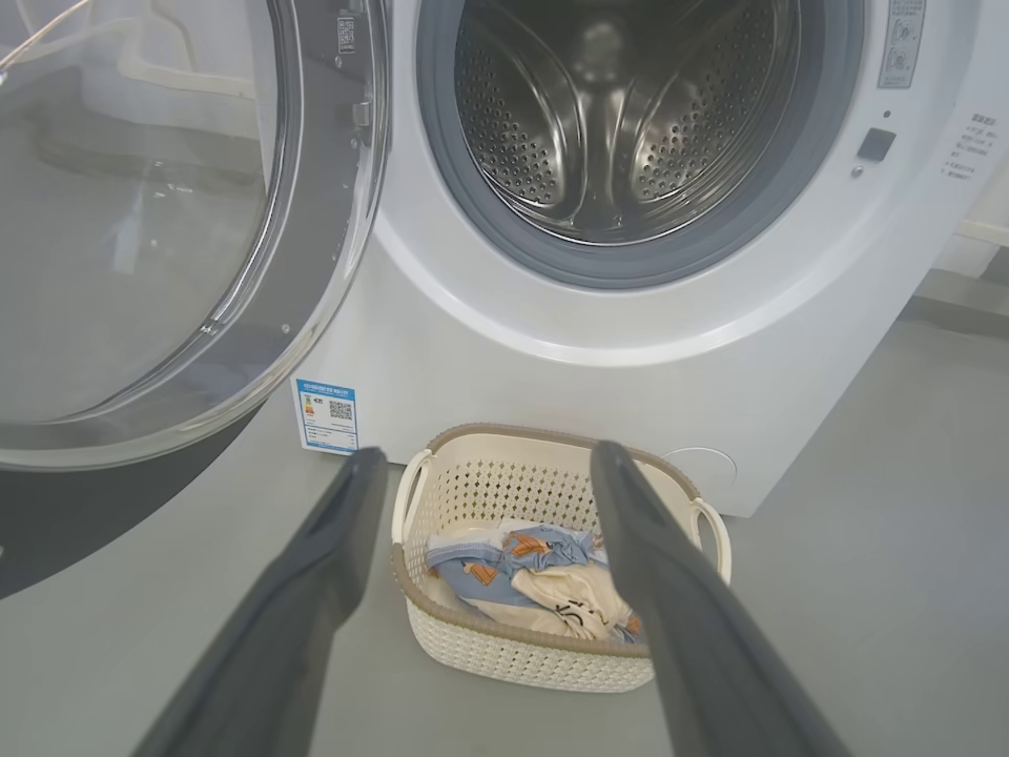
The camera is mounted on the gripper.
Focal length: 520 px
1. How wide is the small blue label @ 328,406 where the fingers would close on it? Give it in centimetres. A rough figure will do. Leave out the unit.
7
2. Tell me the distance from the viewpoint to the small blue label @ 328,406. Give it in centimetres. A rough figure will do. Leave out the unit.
58
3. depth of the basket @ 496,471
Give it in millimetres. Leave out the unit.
573
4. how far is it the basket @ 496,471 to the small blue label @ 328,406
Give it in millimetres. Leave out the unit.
199
